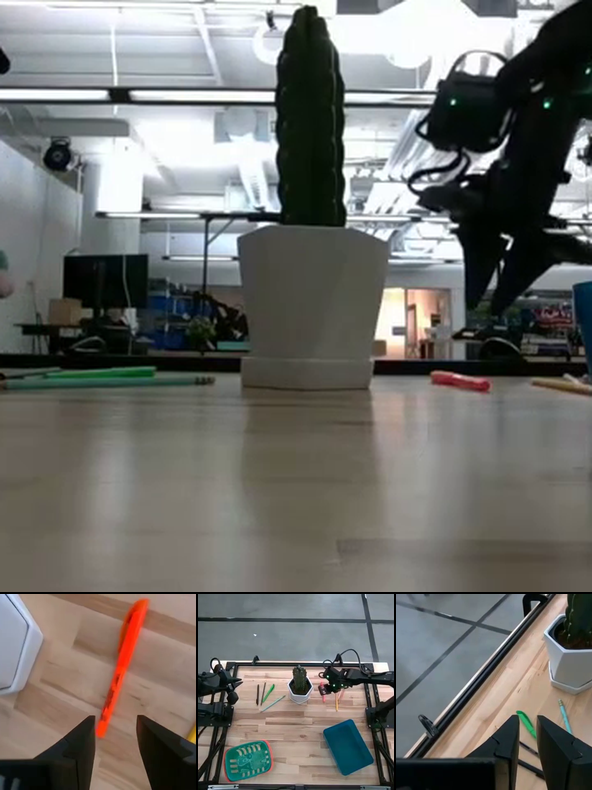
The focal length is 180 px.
### Compute the distance between the fingertips and the pale teal stick @ 564,715. Report lengths in m.
0.313 m.

### Quick one: depth of the green pen @ 526,723? Report lengths in m.
0.404 m.

